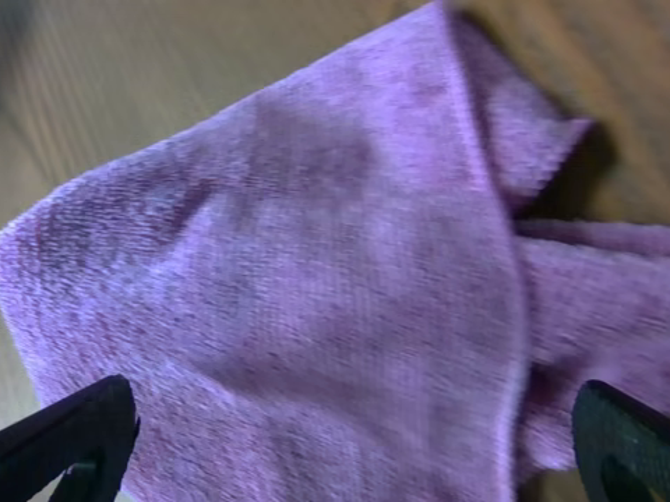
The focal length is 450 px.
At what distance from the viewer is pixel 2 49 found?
27.0cm

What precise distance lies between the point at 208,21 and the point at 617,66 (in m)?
0.16

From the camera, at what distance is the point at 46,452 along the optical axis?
6.9 cm

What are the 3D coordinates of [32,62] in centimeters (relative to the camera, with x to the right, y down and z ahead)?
(-16.9, -10.6, 25.6)

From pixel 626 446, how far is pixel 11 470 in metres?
0.09

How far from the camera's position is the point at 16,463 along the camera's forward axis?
0.06m

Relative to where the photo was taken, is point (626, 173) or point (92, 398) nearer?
point (92, 398)

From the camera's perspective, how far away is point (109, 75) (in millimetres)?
226

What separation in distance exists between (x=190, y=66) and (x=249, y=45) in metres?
0.03

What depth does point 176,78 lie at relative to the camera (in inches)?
8.07

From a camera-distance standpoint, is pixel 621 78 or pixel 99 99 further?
pixel 99 99

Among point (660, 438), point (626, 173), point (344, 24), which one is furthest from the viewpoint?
point (344, 24)

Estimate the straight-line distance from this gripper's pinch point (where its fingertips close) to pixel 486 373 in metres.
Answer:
0.06

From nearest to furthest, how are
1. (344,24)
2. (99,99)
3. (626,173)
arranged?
(626,173), (344,24), (99,99)

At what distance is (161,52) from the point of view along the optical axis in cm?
21.0

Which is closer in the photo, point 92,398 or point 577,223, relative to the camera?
point 92,398

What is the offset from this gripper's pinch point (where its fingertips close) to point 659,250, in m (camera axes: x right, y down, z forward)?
(0.086, -0.035, 0.026)

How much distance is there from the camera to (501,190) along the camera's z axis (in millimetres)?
136

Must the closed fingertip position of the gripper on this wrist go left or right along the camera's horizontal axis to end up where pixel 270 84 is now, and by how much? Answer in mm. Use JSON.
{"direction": "left", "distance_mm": 27}

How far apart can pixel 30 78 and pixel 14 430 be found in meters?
0.26

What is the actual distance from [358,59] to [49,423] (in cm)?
13.5

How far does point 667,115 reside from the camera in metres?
0.12

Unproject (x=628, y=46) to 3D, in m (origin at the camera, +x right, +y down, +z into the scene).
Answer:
(0.084, -0.059, 0.125)

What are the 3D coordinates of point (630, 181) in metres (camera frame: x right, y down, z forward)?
(0.084, -0.020, 0.125)

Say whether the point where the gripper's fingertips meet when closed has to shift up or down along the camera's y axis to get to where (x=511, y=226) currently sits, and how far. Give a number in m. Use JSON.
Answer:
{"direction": "up", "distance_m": 0.042}

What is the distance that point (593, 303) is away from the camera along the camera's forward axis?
0.12m

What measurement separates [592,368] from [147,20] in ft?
0.77
